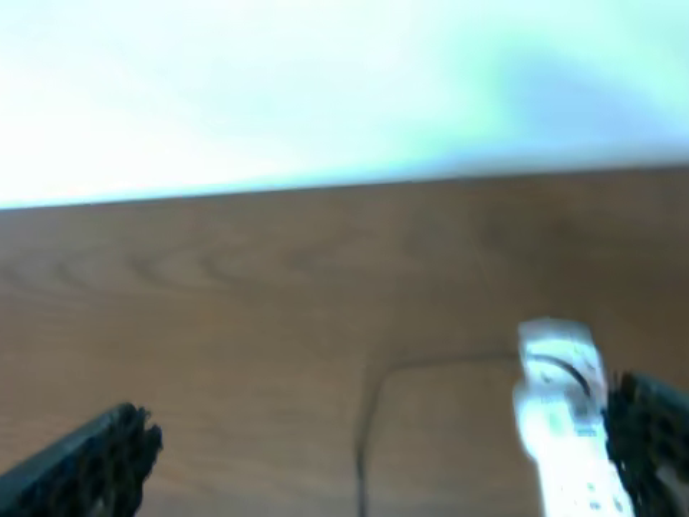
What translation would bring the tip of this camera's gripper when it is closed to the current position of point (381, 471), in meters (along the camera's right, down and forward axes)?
(0.030, 0.158, 0.324)

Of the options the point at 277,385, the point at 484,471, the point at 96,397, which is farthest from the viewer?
the point at 96,397

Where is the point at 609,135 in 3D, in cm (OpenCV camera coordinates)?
(28.3, -13.1, 48.3)

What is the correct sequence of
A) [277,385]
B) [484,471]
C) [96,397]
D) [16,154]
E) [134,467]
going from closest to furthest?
[134,467], [484,471], [277,385], [96,397], [16,154]

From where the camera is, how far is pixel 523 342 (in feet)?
1.45

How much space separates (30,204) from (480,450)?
0.67m

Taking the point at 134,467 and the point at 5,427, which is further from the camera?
the point at 5,427

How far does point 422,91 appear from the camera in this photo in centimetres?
44.4

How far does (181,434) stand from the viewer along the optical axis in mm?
474

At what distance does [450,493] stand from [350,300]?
206 mm

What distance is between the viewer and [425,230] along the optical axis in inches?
20.52

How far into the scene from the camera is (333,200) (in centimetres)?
56.7

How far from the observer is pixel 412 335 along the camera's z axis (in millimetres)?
469

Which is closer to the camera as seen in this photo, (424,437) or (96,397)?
(424,437)

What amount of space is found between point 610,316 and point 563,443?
14.9 cm

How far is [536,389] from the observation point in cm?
39.6

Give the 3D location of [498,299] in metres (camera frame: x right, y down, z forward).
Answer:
(0.157, 0.041, 0.467)

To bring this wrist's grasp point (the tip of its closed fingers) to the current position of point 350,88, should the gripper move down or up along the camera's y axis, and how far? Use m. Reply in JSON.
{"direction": "up", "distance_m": 0.198}

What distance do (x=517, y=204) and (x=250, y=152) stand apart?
308mm

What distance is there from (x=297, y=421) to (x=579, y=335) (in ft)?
0.93

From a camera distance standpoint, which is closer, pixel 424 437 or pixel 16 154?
pixel 424 437

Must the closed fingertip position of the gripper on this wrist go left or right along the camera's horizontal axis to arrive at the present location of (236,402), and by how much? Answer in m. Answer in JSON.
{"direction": "left", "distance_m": 0.113}

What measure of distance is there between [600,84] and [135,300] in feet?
1.80

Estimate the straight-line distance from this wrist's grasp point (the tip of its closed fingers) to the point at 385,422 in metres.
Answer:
0.36

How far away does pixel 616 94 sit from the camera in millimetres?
435

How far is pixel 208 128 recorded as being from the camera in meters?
0.51

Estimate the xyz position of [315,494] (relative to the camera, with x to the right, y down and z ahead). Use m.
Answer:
(-0.026, 0.214, 0.422)
